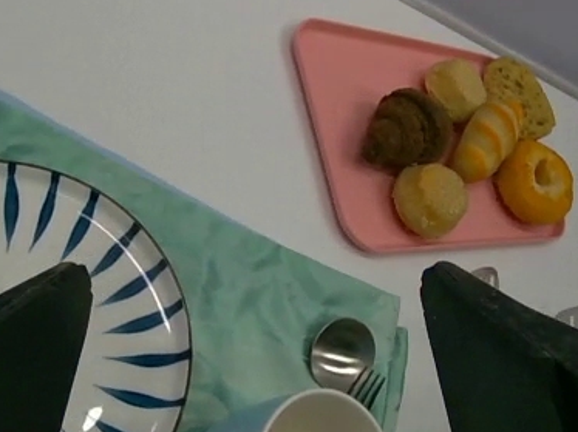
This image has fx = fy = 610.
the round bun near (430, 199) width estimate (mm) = 62
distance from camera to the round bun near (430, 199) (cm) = 48.5
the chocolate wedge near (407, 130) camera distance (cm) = 49.9
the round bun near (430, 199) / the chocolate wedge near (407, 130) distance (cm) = 6.1
